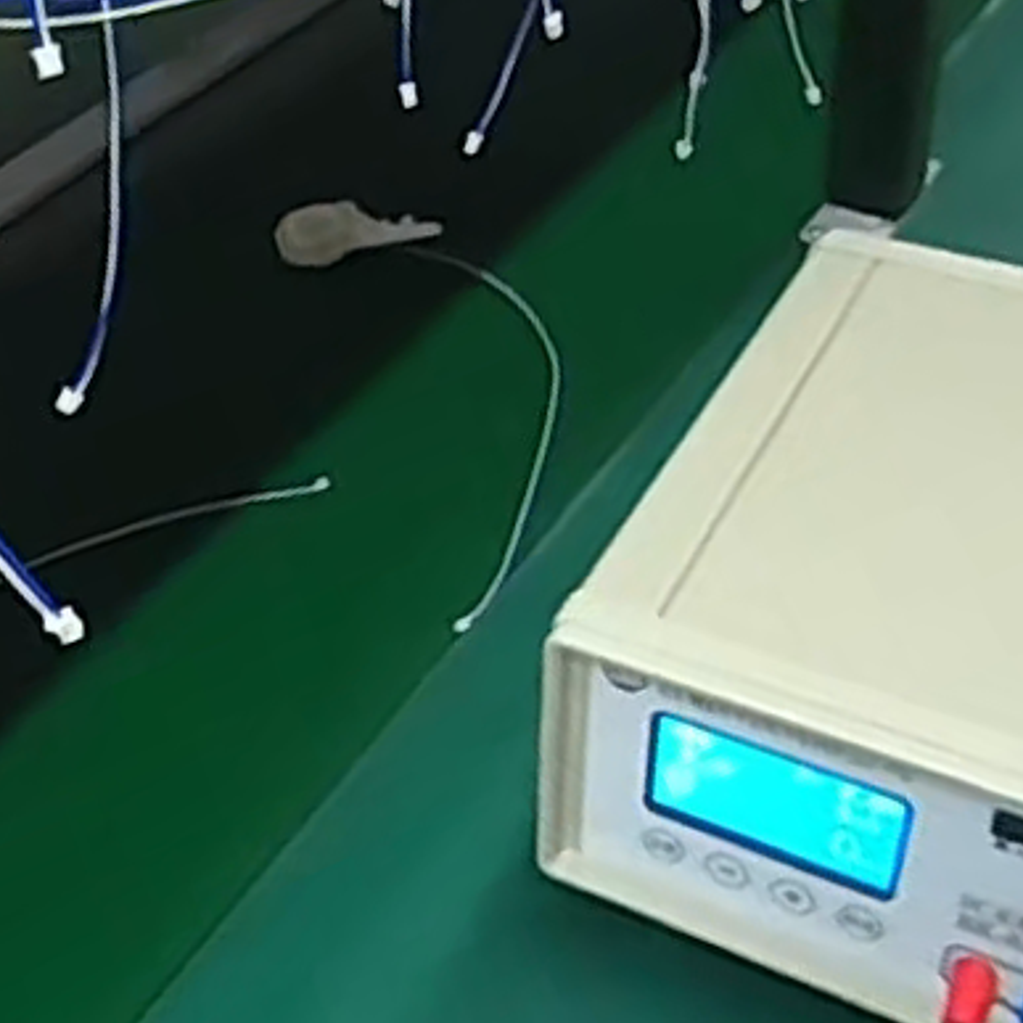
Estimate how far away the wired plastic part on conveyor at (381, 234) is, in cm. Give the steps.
Endpoints: (298, 206), (486, 615)
Actual size ≈ 22.4 cm
Size in the image = sqrt((486 - 298)^2 + (615 - 206)^2) = 450 px
Focal length ≈ 1520 px
Distance = focal length * actual size / size in the image = 1520 * 22.4 / 450 = 75.7 cm
